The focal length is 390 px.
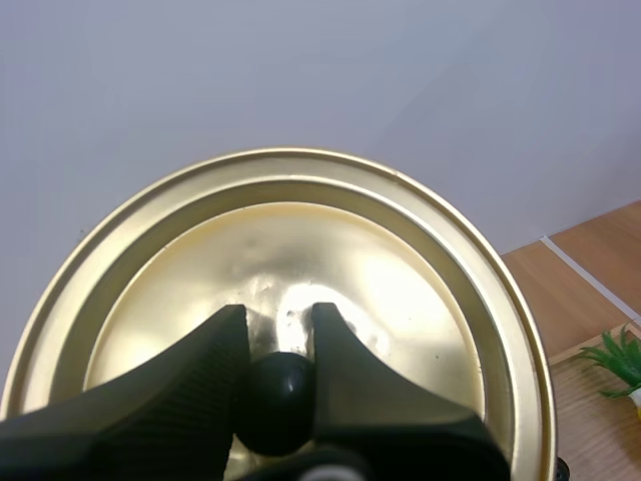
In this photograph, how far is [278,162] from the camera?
5.84 inches

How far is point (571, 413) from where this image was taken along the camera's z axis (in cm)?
37.7

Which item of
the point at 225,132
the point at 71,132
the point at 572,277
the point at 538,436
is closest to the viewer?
the point at 538,436

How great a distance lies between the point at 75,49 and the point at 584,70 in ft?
1.361

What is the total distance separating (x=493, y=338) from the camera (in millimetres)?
134

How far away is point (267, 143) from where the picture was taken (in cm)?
28.9

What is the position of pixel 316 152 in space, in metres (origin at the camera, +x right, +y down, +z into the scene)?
(-0.004, -0.033, 0.147)

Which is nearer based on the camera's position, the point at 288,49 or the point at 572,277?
the point at 288,49

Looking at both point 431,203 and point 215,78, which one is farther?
point 215,78

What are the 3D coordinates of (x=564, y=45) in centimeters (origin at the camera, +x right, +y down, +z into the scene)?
(20.6, -16.9, 33.5)

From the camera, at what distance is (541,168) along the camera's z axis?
44.5cm

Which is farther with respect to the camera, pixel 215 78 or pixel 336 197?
pixel 215 78

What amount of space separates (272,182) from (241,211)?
1.7 centimetres

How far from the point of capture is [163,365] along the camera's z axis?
0.081 m

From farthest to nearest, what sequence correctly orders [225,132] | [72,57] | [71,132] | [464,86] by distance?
[464,86], [225,132], [71,132], [72,57]

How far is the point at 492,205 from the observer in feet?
1.493

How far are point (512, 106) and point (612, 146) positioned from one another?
208 mm

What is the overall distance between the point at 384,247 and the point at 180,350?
8.5cm

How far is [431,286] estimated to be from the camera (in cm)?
14.7

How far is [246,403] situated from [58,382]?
0.066 metres

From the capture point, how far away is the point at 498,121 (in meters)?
0.367

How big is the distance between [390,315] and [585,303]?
44.5 centimetres

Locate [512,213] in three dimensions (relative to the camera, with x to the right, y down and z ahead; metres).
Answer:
(0.231, -0.032, 0.484)
